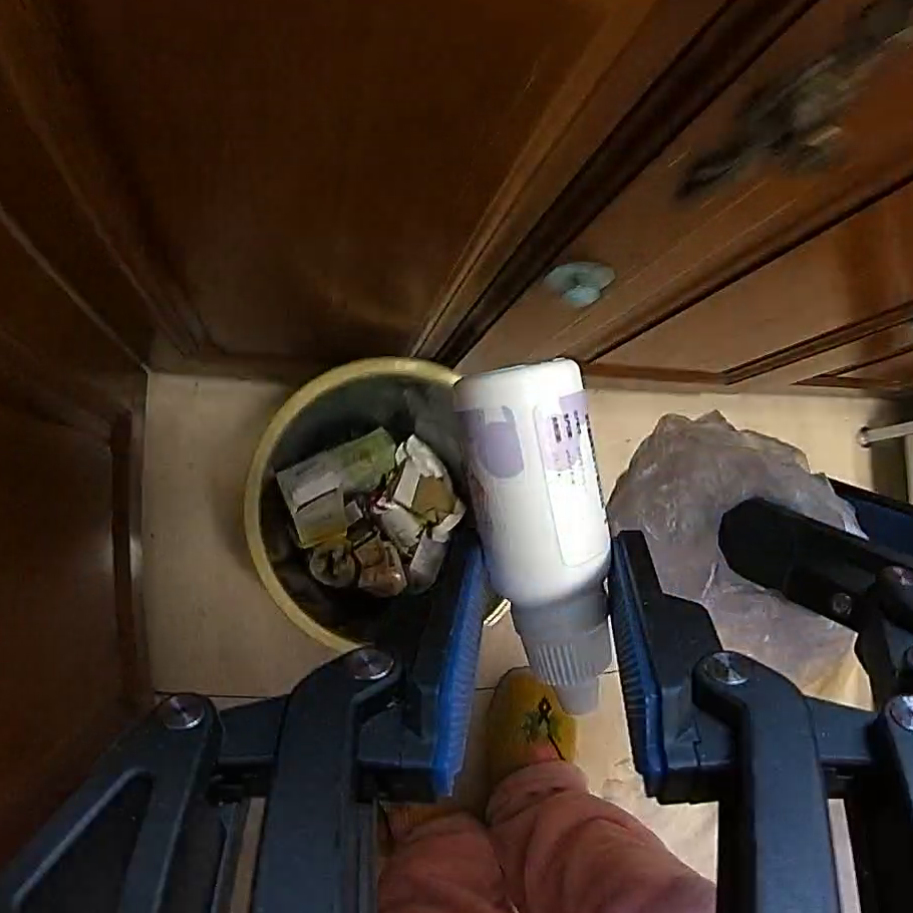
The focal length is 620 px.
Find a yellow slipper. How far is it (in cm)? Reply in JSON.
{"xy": [536, 719], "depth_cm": 66.3}
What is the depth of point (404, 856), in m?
0.488
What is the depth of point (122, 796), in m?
0.051
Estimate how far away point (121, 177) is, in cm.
22.9
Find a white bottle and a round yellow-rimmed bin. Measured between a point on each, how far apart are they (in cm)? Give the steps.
White bottle: pixel (536, 479), depth ≈ 10.9 cm
Round yellow-rimmed bin: pixel (285, 438), depth ≈ 47.3 cm
Gap across the image ≈ 20.4 cm
Depth gap = 47.3 - 10.9 = 36.4 cm
Straight-line distance = √(gap across the image² + depth gap²) = √(20.4² + 36.4²) = 41.7 cm
